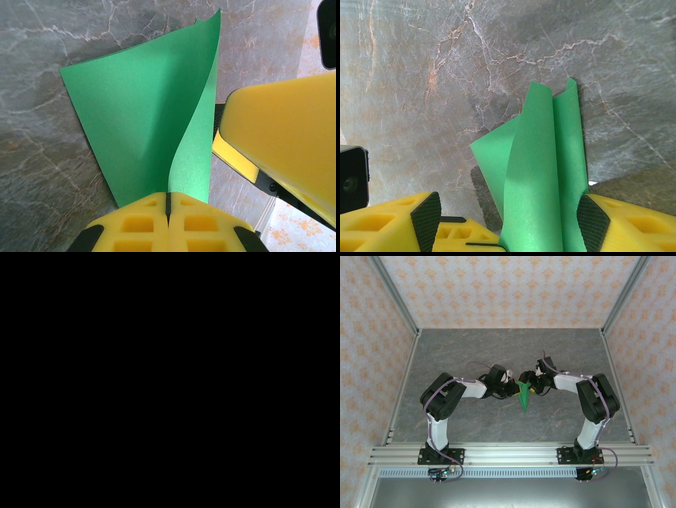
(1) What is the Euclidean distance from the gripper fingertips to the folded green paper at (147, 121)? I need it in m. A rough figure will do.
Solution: 0.04 m.
